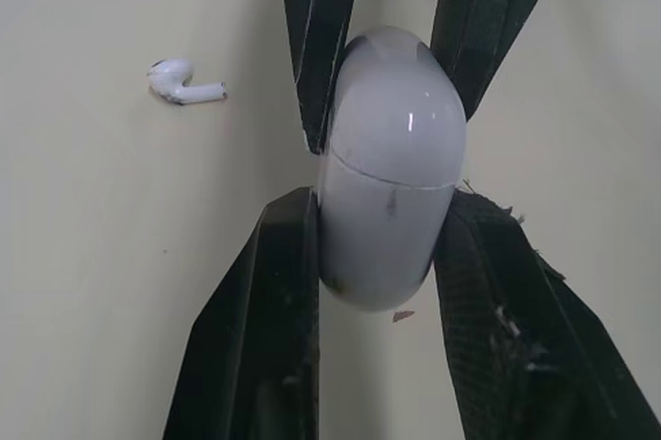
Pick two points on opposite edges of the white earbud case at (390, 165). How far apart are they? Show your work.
Real span ≈ 4.6 cm
Opposite edges: (361, 308), (417, 37)
Span in the image = √((417 − 361)² + (308 − 37)²) = 277 px
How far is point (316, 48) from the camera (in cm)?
9.4
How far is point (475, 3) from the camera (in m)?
0.092
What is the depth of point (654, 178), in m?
0.195
